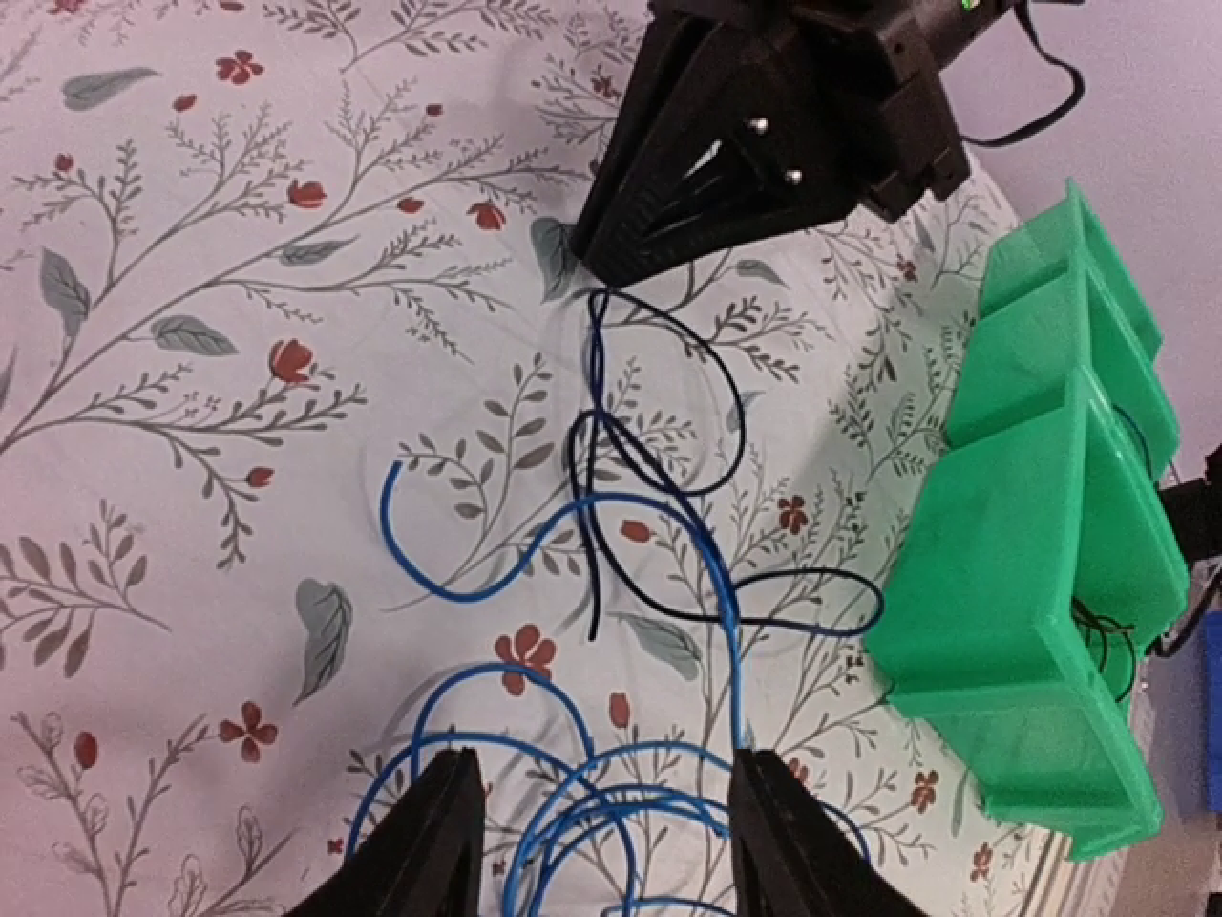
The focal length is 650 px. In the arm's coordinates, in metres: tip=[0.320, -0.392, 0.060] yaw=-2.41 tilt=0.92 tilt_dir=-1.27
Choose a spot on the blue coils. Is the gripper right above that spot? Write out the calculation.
Blue coils: pixel (736, 669)
Where the gripper would land: (489, 747)
Gap right in the picture ≈ 0.073 m
Gap up in the picture ≈ 0.019 m
Picture right, in the arm's axes = (cos(yaw), sin(yaw)) = (cos(-2.41), sin(-2.41)) = (-0.744, -0.668)
Picture up, in the arm's axes = (-sin(yaw), cos(yaw)) = (0.668, -0.744)
Move = gap right × picture right + gap up × picture up = 0.073 × (-0.744, -0.668) + 0.019 × (0.668, -0.744) = (-0.042, -0.063) m
Goal = tip + move = (0.320, -0.392) + (-0.042, -0.063) = (0.278, -0.455) m
Length of the move = √((-0.042)² + (-0.063)²) = 0.076 m
Lined up (within 0.02 m)? 0.076 ≥ 0.02, so no
